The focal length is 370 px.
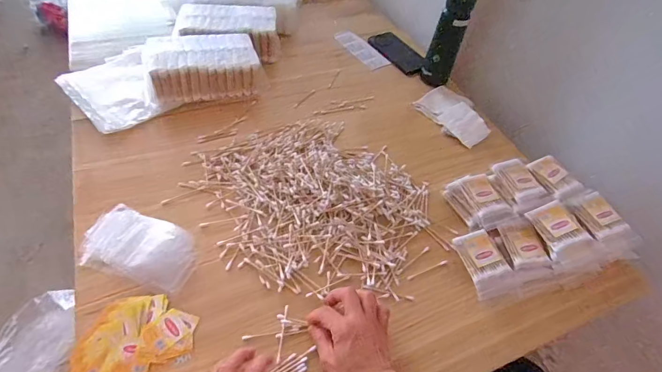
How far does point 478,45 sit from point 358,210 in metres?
0.48

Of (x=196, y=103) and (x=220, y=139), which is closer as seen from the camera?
(x=220, y=139)

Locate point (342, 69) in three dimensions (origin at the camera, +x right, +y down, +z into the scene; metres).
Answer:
(0.025, -0.259, 0.819)

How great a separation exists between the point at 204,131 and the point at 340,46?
1.269 feet

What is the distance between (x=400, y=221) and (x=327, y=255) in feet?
0.42

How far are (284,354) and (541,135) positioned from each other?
58.8 centimetres

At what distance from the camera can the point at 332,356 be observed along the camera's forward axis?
396 millimetres

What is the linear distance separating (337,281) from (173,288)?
0.21m

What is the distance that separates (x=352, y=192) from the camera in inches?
22.17

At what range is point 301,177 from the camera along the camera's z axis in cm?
57.2

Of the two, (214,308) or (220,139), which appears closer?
(214,308)

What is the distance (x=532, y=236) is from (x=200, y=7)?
76.5 cm

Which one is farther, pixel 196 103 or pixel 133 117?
pixel 196 103

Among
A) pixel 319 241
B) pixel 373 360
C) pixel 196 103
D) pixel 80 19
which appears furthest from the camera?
pixel 80 19

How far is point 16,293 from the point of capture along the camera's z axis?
109.3cm

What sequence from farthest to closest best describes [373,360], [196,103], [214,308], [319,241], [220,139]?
[196,103], [220,139], [319,241], [214,308], [373,360]

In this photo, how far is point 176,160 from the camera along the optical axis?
60.6 cm

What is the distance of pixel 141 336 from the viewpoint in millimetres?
422

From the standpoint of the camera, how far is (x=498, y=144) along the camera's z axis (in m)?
0.68

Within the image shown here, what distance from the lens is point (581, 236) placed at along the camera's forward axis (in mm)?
490

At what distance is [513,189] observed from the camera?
21.60 inches

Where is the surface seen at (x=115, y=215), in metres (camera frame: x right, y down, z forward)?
(-0.300, 0.041, 0.514)

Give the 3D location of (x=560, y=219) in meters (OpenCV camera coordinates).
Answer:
(0.322, 0.047, 0.519)
